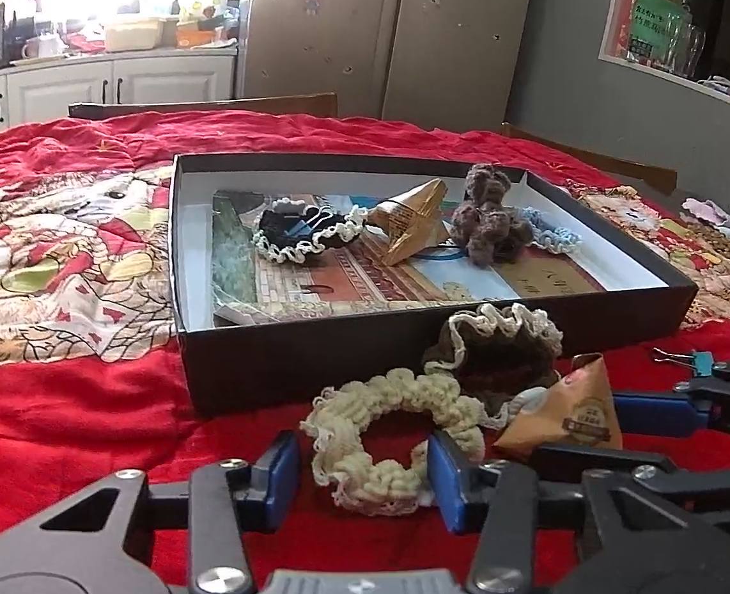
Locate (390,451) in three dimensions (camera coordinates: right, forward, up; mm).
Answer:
(9, 164, -55)

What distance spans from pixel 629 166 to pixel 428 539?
40.67 inches

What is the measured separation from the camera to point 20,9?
1271 millimetres

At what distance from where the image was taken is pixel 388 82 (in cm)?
140.9

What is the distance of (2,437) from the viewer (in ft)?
0.46

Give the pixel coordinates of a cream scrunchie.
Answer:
(369, 434)

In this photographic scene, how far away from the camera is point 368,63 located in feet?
4.45

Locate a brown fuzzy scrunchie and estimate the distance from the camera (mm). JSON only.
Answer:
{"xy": [490, 210], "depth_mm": 331}

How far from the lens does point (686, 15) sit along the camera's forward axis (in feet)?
3.15

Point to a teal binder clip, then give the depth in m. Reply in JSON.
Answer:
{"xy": [688, 361], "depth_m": 0.257}

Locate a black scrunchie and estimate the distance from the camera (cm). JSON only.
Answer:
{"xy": [305, 229], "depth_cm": 28.1}

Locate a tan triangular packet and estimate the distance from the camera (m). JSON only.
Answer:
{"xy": [567, 415], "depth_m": 0.166}

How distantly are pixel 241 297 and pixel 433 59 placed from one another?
1.43 metres

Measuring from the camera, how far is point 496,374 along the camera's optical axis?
0.20 metres

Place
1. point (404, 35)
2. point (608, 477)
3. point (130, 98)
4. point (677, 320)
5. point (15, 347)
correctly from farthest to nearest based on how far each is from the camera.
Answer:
point (130, 98)
point (404, 35)
point (677, 320)
point (15, 347)
point (608, 477)

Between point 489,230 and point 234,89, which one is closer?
point 489,230

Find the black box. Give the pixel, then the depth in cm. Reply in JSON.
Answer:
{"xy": [305, 363], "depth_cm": 17.8}

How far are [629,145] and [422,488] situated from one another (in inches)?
52.59

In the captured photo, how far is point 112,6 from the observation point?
1.59 metres

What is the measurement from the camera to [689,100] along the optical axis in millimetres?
932

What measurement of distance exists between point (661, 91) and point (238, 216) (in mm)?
1235

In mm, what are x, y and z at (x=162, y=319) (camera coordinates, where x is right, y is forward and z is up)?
(-101, 221, -10)

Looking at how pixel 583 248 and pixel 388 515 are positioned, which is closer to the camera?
pixel 388 515
